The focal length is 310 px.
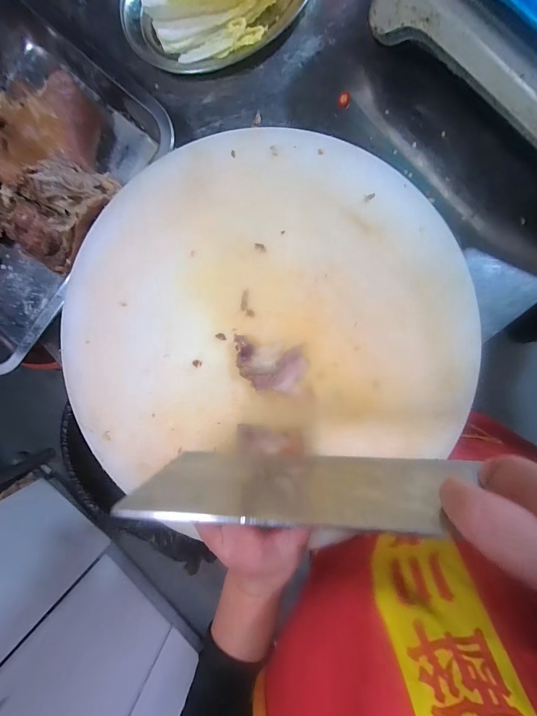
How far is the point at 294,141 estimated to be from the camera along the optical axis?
0.844 ft

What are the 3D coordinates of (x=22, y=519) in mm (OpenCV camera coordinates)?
(-849, 557, 1058)

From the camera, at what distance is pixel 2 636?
866 millimetres

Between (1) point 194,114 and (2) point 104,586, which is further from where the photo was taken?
(2) point 104,586

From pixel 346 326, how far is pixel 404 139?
0.218 m

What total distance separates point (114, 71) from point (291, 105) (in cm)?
20.2

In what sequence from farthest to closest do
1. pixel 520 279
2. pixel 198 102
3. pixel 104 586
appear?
pixel 104 586, pixel 198 102, pixel 520 279

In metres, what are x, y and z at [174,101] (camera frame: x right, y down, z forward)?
(-0.105, -0.288, 0.344)

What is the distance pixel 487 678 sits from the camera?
127mm

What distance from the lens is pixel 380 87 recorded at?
1.033 feet

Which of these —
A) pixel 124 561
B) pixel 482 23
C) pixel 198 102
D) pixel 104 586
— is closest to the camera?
pixel 482 23

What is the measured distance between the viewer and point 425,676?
14.1 centimetres

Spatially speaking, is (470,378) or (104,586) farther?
(104,586)

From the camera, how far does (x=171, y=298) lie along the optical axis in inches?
11.26

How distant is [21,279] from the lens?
0.390m

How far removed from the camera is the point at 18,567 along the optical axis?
0.978 m

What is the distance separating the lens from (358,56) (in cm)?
31.3

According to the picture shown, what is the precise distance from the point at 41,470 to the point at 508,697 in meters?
1.748

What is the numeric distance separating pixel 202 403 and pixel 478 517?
0.749 ft

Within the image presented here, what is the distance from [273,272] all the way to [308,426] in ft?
0.460

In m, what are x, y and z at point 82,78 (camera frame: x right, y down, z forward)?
(-0.210, -0.316, 0.346)

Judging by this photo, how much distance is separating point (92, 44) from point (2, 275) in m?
0.286
